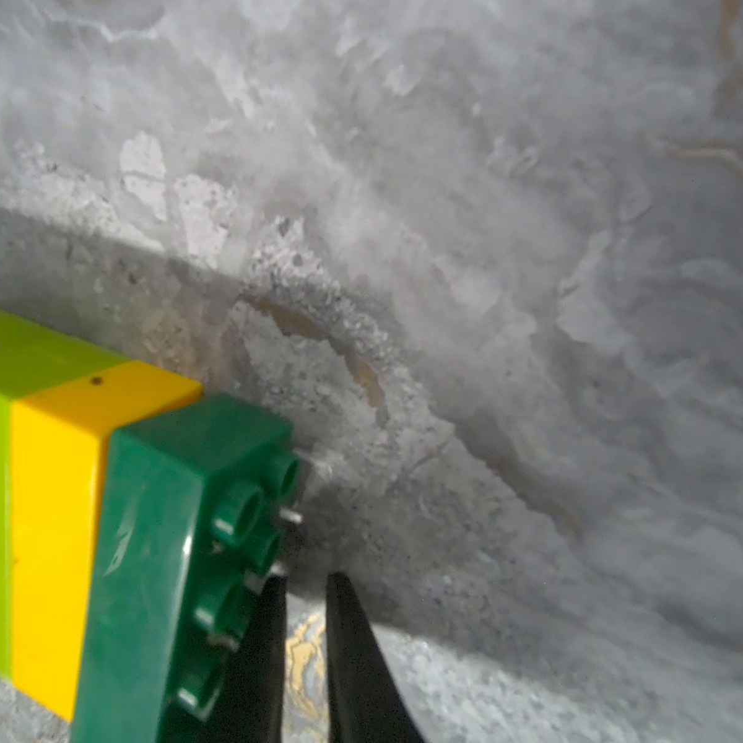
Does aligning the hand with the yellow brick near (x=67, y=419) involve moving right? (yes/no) No.
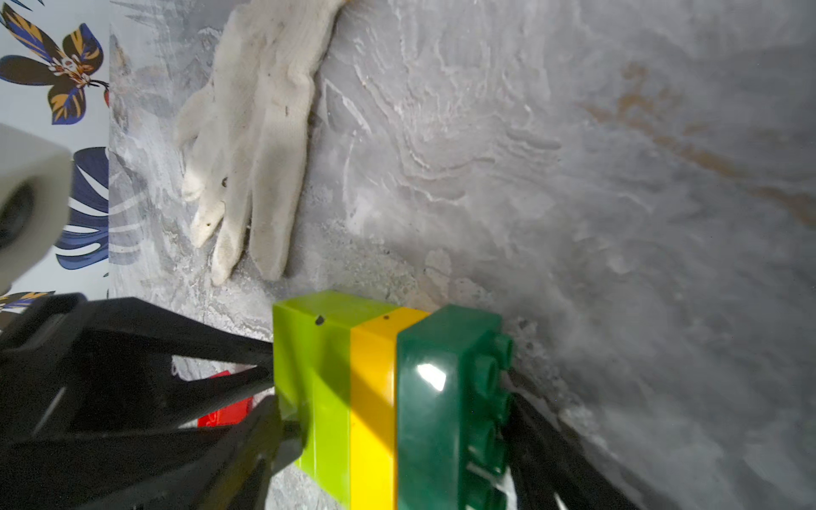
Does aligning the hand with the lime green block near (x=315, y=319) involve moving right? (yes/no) No.
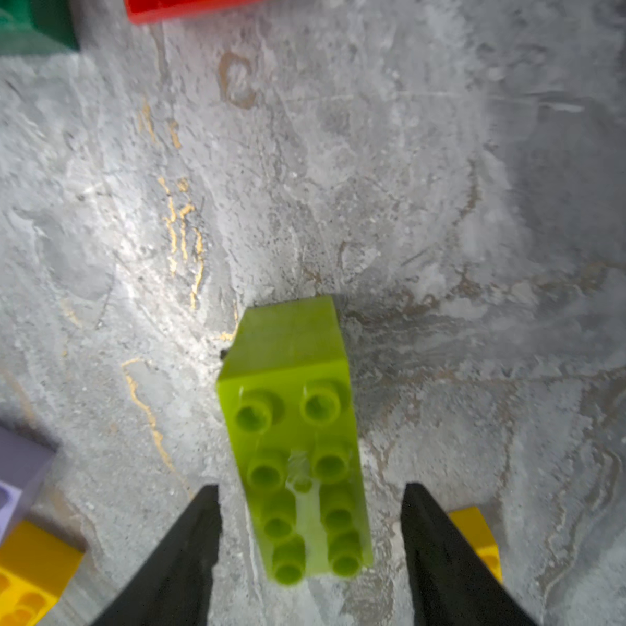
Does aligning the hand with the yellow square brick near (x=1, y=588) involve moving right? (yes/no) No.
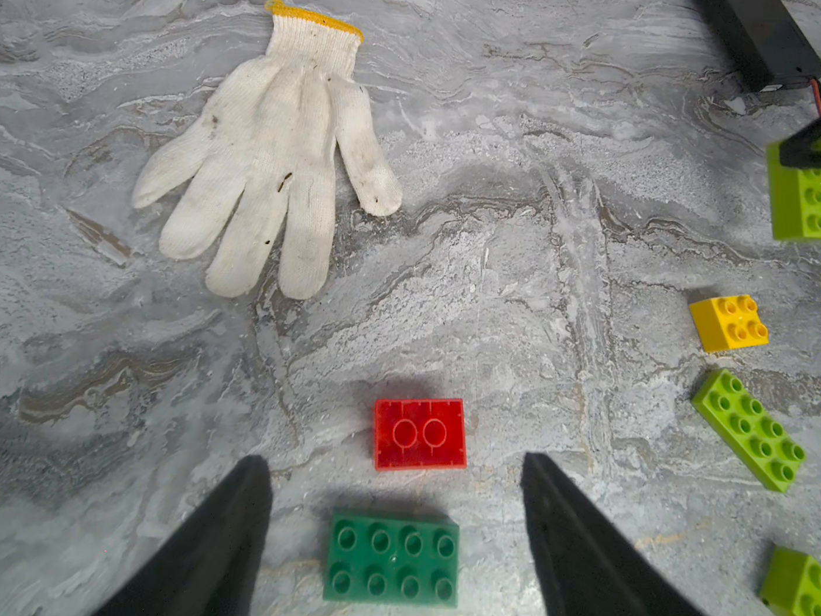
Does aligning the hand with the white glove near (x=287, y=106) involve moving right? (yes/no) No.
